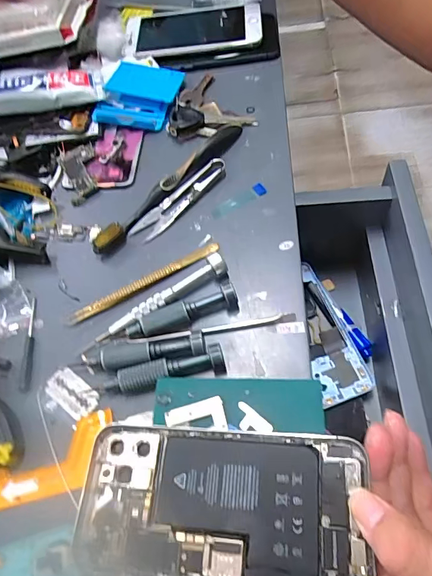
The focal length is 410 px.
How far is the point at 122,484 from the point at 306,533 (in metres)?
0.107

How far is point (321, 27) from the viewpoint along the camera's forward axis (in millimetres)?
1747

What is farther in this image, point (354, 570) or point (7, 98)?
point (7, 98)

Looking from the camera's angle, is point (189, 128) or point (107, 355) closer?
point (107, 355)

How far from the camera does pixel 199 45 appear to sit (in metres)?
0.452

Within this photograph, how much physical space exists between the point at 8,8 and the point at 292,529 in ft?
1.805

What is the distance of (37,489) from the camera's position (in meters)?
0.264

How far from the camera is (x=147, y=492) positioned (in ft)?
0.769

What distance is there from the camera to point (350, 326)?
0.447 m

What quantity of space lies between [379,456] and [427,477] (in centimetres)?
3.8

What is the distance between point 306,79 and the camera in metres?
1.598

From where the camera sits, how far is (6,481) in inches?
10.61

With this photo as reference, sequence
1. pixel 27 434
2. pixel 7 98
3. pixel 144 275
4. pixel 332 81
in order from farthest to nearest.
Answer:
1. pixel 332 81
2. pixel 7 98
3. pixel 144 275
4. pixel 27 434

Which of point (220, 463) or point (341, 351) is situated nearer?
point (220, 463)

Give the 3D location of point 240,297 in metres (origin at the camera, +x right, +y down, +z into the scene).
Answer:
(0.019, 0.007, 0.316)

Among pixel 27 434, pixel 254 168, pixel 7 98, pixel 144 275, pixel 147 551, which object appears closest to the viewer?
pixel 147 551

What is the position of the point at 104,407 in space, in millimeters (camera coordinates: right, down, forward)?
(-77, 83, 286)

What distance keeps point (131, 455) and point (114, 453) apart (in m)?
0.011

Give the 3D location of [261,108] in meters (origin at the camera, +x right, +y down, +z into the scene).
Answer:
(0.045, -0.179, 0.415)

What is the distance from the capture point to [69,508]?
0.254 m

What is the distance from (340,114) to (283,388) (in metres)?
1.430

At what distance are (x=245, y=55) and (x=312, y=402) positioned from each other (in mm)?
379

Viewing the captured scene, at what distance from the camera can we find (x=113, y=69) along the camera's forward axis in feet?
1.519
